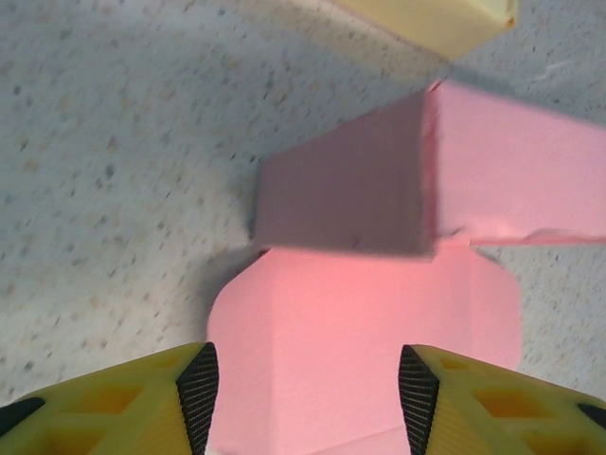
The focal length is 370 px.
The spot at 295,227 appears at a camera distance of 14 centimetres.
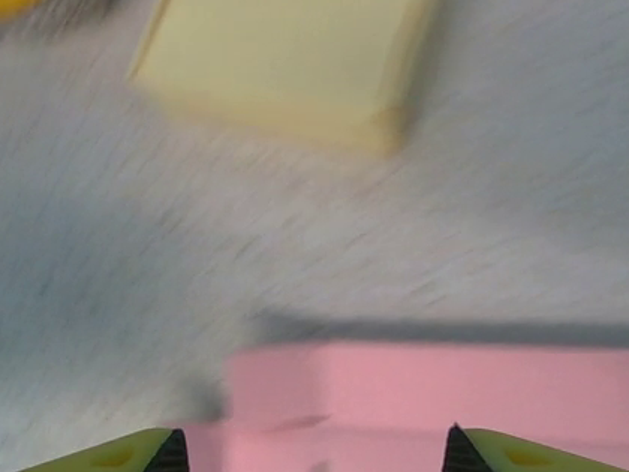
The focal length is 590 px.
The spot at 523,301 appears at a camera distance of 28 centimetres.
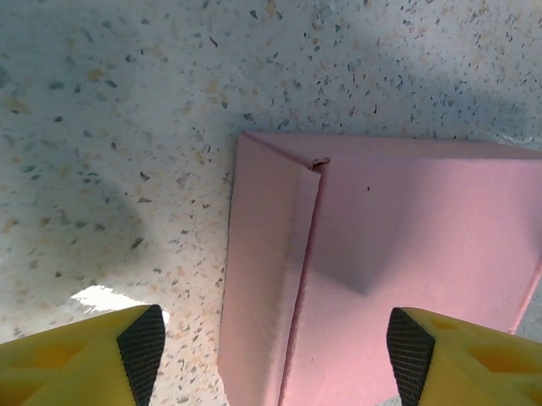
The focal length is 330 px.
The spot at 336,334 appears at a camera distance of 10 centimetres.
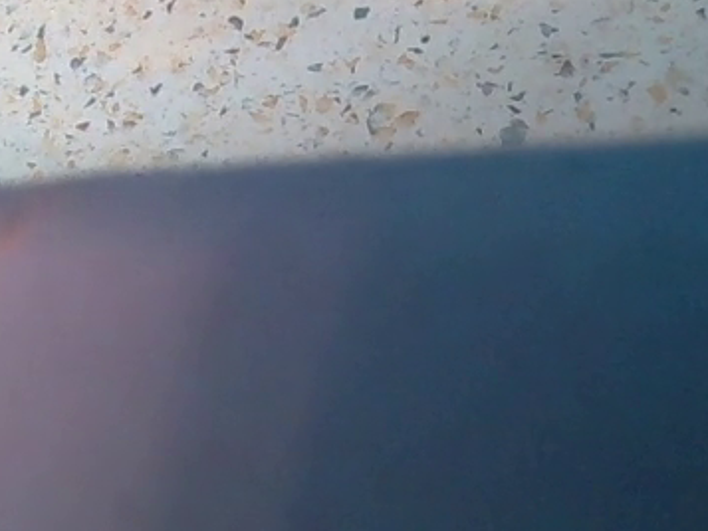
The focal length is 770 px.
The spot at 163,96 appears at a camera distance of 15 centimetres.
